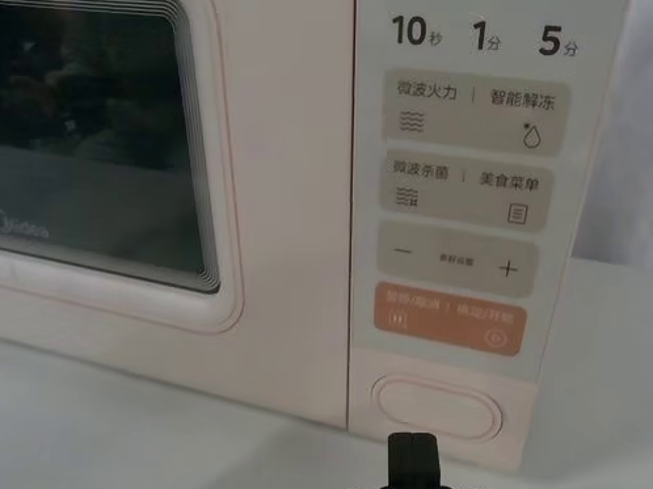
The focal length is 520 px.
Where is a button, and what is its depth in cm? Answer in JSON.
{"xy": [438, 404], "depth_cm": 22.4}
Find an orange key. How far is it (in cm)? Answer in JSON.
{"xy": [443, 325], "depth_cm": 20.5}
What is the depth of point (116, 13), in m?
0.19
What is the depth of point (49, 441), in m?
0.25
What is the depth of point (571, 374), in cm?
31.3
